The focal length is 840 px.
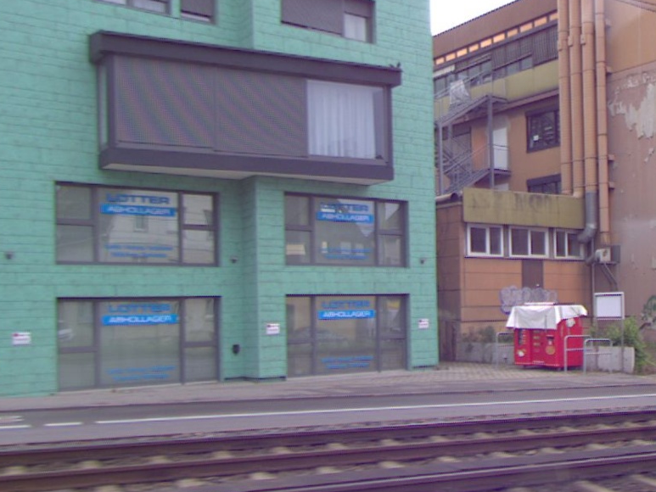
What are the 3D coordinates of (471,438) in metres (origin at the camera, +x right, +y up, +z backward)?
(1.57, -2.03, -9.00)

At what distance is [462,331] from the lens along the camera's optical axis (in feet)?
102

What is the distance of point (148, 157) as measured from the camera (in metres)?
23.8

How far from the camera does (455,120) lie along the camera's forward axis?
43.4 metres

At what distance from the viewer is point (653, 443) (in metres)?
8.50

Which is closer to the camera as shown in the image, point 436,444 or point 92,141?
point 436,444

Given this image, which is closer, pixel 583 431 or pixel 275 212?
pixel 583 431

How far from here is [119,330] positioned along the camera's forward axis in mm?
24595

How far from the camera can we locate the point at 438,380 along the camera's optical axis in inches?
776

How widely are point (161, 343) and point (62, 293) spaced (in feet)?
9.60

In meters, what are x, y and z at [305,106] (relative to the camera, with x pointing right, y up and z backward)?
(-0.58, 3.88, -25.21)

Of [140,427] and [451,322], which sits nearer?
[140,427]

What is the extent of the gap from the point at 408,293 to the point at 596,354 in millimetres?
6392

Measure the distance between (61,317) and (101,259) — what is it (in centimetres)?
182

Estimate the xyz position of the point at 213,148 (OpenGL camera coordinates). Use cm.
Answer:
(-301, 253, -2405)

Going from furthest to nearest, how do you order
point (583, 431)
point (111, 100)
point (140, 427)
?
point (111, 100) > point (140, 427) > point (583, 431)

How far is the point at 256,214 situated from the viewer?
2503cm

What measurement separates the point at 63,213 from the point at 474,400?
13.8 m

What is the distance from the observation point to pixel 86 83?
24164mm

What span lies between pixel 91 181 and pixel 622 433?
1813 cm

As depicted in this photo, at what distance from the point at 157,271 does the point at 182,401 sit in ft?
30.9

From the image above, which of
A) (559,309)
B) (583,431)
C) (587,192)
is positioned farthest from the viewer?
(587,192)

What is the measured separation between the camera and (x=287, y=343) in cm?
2556
